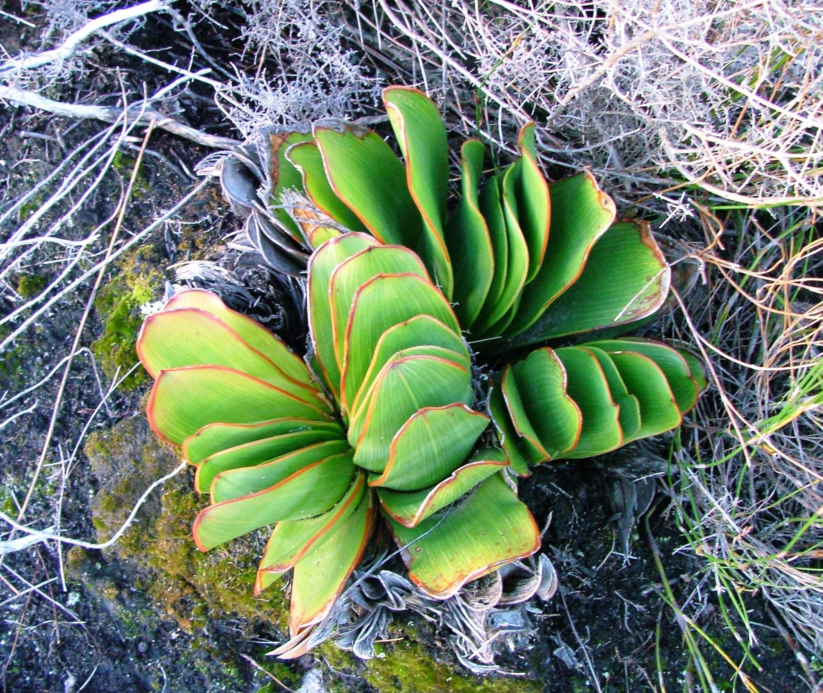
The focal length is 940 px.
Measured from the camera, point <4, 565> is 87.0 cm away.
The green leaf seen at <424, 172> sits 67.1 cm from the camera.
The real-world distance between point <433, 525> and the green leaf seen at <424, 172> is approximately 25.0 cm.
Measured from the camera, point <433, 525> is 66.8 cm away.
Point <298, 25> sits 80.7 cm from the camera.
